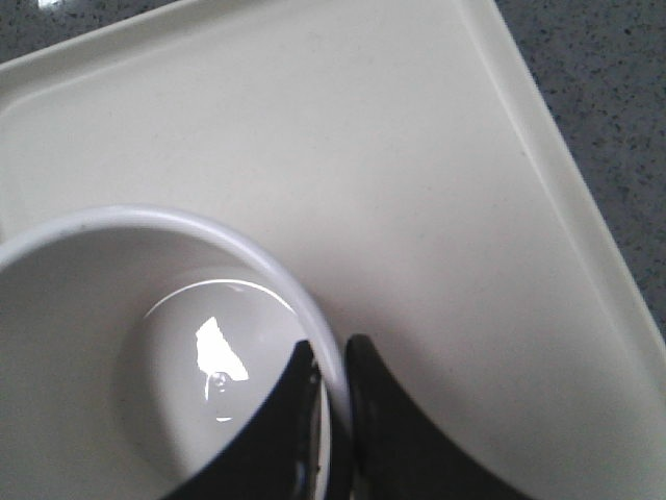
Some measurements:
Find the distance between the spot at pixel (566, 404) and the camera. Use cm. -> 18.2 centimeters
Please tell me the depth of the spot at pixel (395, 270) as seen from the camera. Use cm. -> 19.0 centimeters
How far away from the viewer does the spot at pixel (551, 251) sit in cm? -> 19.0 centimeters
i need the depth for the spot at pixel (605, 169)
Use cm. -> 19.6 centimeters
